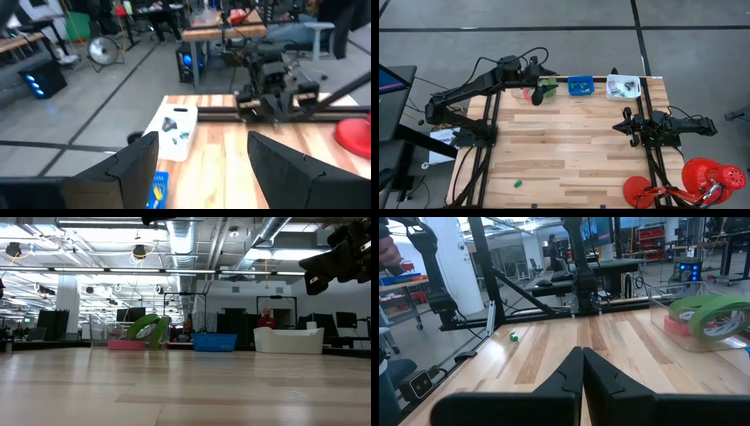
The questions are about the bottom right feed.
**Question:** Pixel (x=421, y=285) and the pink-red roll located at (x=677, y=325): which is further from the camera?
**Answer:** pixel (x=421, y=285)

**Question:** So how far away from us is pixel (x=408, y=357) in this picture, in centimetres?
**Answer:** about 265.3 cm

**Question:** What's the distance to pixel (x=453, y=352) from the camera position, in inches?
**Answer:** about 102.6 in

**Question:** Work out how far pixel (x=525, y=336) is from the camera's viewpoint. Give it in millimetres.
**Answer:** about 648 mm

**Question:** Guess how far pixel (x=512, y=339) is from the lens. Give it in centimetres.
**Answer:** about 62.2 cm

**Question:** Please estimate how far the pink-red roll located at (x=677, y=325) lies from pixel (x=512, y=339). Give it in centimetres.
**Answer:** about 47.9 cm

